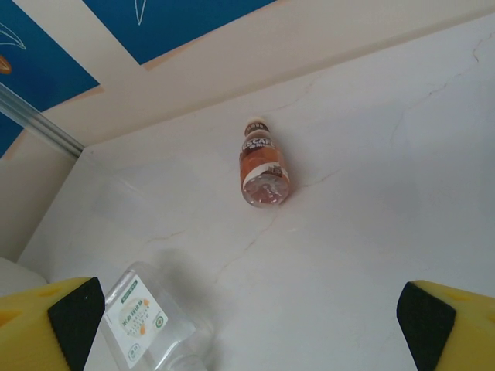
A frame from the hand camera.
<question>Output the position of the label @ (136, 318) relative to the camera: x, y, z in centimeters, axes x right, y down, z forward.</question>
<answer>[-12.0, 14.7, 33.2]</answer>
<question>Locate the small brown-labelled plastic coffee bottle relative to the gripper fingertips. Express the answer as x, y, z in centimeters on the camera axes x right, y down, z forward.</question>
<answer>[2.1, -3.6, 25.5]</answer>
